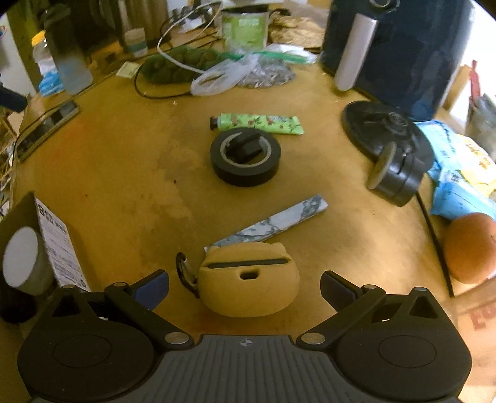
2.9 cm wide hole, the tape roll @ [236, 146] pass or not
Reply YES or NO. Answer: NO
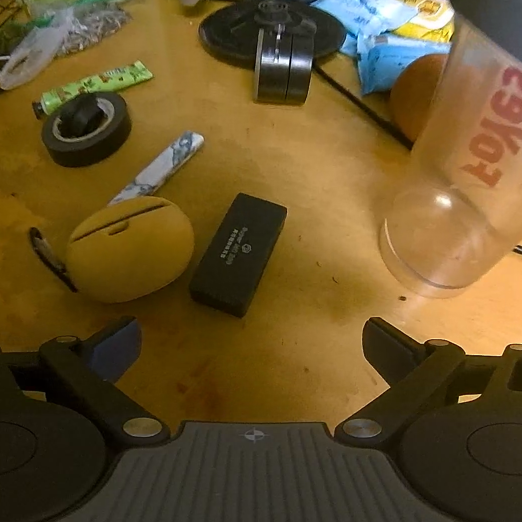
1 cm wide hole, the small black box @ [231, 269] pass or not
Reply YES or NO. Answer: NO
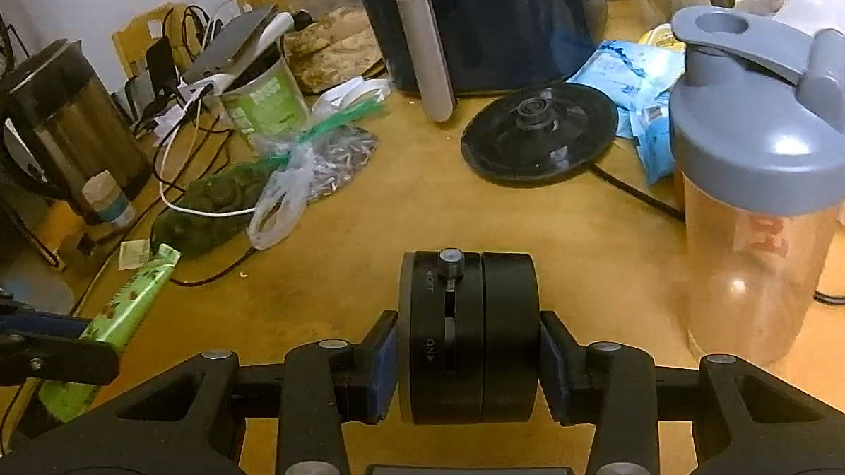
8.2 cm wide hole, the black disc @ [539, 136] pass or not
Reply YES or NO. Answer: NO
